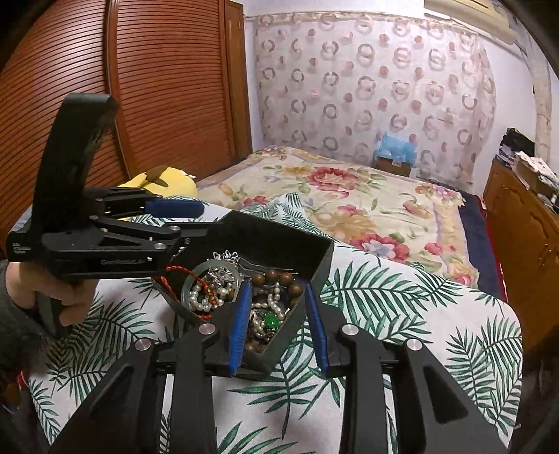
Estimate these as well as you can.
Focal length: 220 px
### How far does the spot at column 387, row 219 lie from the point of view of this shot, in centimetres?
Around 77.9 centimetres.

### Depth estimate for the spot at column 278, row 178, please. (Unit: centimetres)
The camera is 109.1 centimetres from the spot at column 278, row 178.

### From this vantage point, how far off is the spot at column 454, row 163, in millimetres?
Looks like 1327 millimetres.

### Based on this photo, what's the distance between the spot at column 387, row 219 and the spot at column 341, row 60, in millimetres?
Looks like 1566 millimetres.

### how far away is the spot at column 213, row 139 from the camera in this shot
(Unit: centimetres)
I'd say 112.2 centimetres.

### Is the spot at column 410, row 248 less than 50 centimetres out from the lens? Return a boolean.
false

